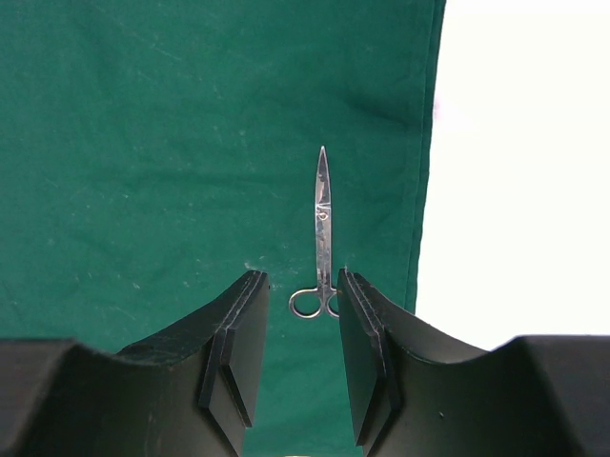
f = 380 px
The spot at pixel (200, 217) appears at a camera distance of two hundred fifty-two millimetres.
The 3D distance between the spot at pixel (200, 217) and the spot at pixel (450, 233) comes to one hundred seventy millimetres.
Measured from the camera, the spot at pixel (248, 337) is one hundred seven millimetres away.
